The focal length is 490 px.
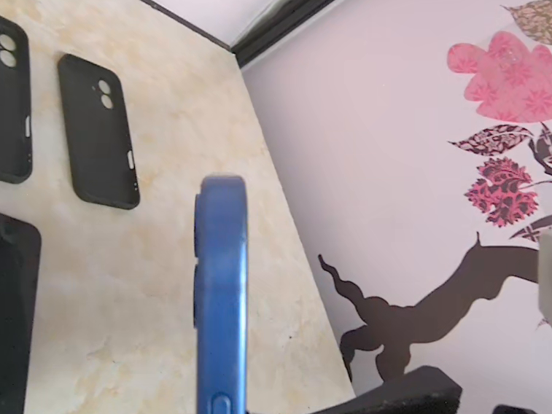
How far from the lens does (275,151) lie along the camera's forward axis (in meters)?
0.879

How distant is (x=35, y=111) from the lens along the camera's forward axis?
0.401 metres

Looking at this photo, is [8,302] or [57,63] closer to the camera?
[8,302]

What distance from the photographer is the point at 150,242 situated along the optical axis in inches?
18.38

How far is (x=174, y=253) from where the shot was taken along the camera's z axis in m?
0.493

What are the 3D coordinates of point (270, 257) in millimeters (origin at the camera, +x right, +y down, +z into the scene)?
(-12, 60, 660)

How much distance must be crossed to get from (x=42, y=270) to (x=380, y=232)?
0.544 metres

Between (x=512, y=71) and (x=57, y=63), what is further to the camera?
(x=512, y=71)

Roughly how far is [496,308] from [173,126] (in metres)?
0.483

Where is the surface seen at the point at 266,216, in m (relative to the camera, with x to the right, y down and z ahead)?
(-0.018, 0.010, 0.696)

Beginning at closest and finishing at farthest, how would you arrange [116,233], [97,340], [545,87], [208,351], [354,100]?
1. [208,351]
2. [97,340]
3. [116,233]
4. [545,87]
5. [354,100]

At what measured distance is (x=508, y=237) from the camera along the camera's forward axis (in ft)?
2.313

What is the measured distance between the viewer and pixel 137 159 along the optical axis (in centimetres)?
49.8

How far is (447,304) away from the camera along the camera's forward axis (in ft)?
2.409

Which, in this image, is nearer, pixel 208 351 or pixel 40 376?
pixel 208 351

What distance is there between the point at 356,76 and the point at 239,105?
20.1cm

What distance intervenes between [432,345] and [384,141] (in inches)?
11.32

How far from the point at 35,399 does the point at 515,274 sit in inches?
23.94

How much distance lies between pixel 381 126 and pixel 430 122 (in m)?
0.073

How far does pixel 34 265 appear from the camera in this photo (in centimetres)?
33.5

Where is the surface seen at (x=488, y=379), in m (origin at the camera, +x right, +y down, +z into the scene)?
(0.273, 0.210, 0.708)

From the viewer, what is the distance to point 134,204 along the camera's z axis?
46.2 centimetres

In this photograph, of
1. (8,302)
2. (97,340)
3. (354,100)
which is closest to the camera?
(8,302)
